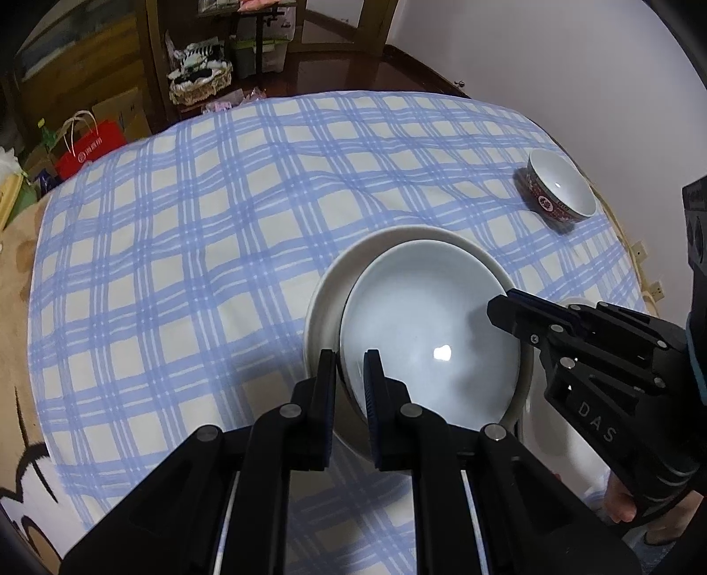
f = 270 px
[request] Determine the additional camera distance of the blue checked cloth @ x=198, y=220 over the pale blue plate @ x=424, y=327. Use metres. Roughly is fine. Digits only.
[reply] 0.05
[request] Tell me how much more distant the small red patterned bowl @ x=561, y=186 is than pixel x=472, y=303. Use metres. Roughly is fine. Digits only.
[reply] 0.13
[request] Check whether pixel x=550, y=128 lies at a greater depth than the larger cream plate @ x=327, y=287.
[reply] Yep
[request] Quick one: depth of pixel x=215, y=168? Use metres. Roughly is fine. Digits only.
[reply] 0.22
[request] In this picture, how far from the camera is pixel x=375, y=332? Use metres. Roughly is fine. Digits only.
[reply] 0.14
